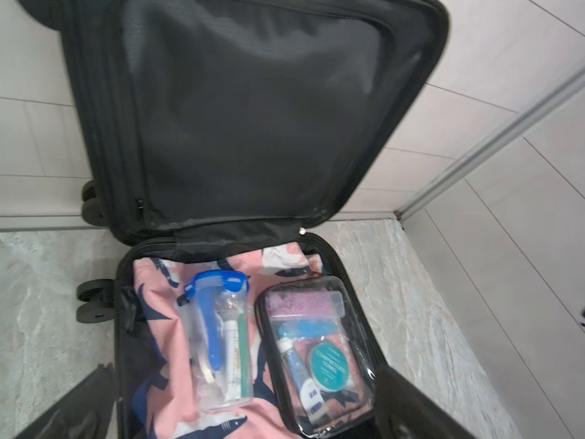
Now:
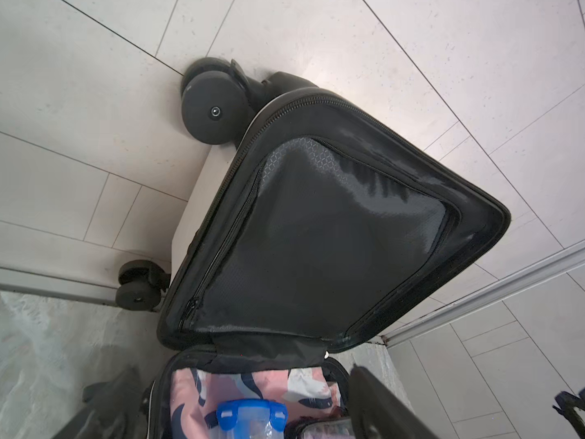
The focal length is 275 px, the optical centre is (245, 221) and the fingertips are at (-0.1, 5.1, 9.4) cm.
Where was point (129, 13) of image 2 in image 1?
out of view
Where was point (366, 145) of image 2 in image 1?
out of view
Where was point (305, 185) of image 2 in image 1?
[178, 47]
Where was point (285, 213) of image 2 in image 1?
[176, 87]
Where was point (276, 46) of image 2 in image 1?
out of view
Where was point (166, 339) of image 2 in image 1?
[128, 239]
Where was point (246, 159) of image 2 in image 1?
[81, 32]
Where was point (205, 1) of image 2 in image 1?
out of view
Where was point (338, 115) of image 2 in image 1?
out of view
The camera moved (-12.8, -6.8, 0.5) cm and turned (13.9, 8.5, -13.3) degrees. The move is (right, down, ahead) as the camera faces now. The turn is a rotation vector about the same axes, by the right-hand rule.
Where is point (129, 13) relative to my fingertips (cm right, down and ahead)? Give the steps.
Match in image 1: out of view, so can't triangulate
Estimated depth ~ 21.8 cm
Right of the camera ~ -9.2 cm
Down from the camera ~ -15.5 cm
From the fingertips = (right, down, depth) - fingertips = (-9.2, -15.5, 21.8) - (-0.1, 5.1, 9.4) = (-9.1, -20.6, 12.4) cm
Is that point where the fingertips would close? no
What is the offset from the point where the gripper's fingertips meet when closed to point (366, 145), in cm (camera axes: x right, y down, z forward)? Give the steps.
Match in image 1: out of view, so can't triangulate
Estimated depth ~ 23.9 cm
Right of the camera ~ 10.6 cm
Down from the camera ~ -6.3 cm
From the fingertips = (right, down, depth) - fingertips = (10.6, -6.3, 23.9) - (-0.1, 5.1, 9.4) = (10.7, -11.4, 14.5) cm
Is that point where the fingertips would close? no
